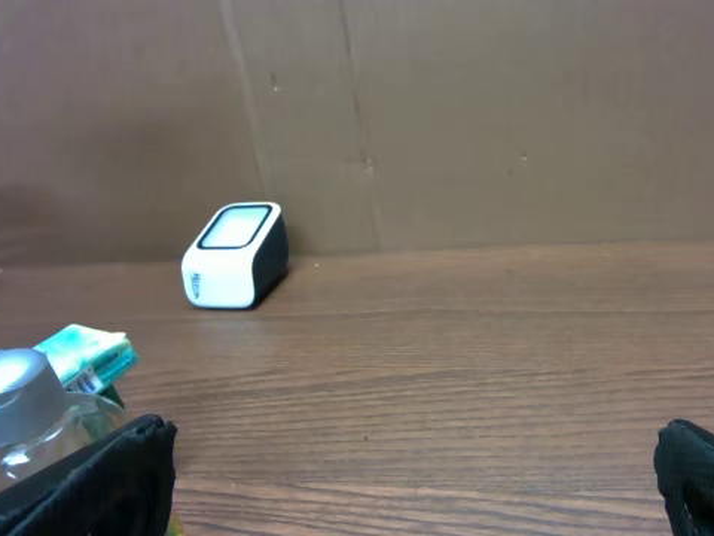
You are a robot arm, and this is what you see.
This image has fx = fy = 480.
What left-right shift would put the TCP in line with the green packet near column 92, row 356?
The left-right offset of the green packet near column 92, row 356 with respect to the end effector is 0.198 m to the left.
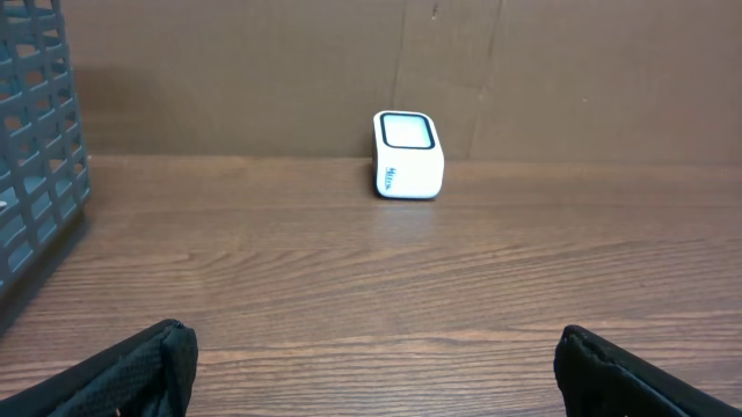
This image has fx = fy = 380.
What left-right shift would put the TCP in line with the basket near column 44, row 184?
The left-right offset of the basket near column 44, row 184 with respect to the end effector is 0.273 m to the left.
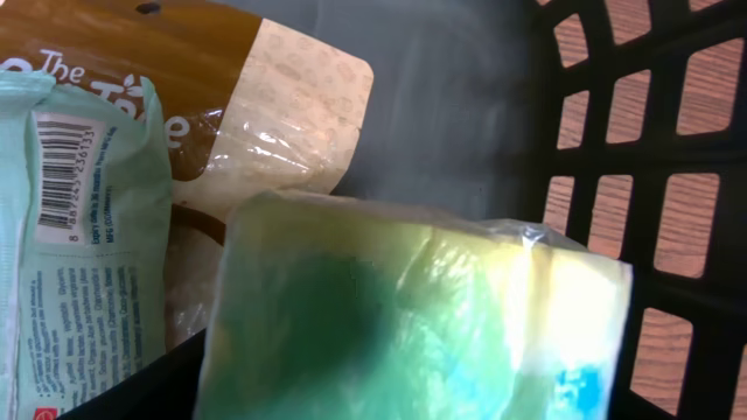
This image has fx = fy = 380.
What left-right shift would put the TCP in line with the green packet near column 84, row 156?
The left-right offset of the green packet near column 84, row 156 with respect to the end effector is 0.066 m to the left.
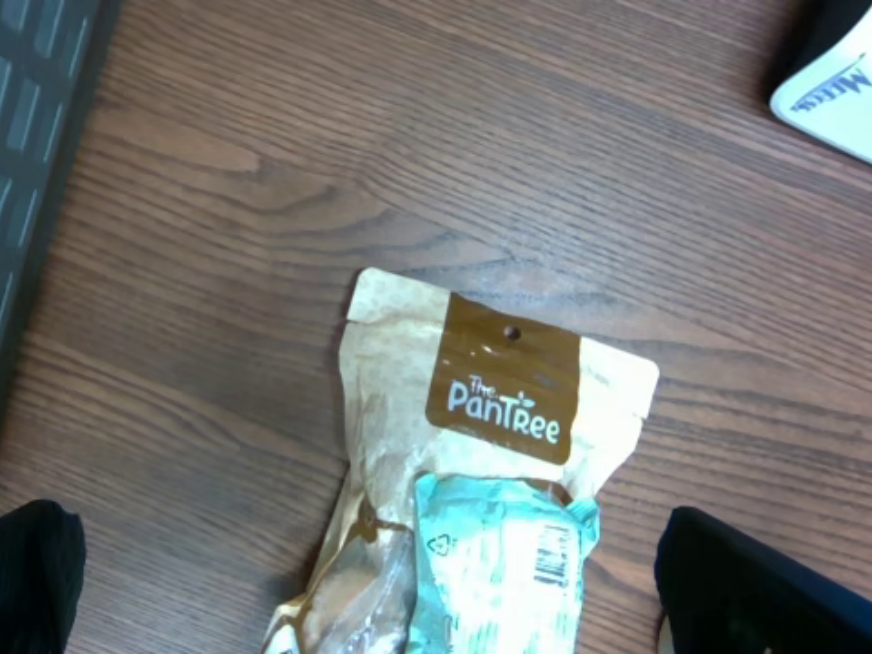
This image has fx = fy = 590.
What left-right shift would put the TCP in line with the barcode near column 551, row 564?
The left-right offset of the barcode near column 551, row 564 with respect to the end effector is 0.078 m to the right.
